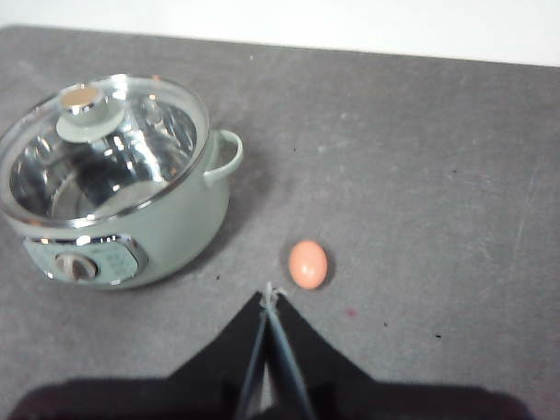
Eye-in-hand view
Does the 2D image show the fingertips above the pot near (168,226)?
No
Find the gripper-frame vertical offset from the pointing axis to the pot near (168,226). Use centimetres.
Down 8.6 cm
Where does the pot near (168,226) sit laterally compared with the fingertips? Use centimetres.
Left 10.4 cm
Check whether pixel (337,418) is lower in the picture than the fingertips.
Yes
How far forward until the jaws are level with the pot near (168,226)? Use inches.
10.8 in
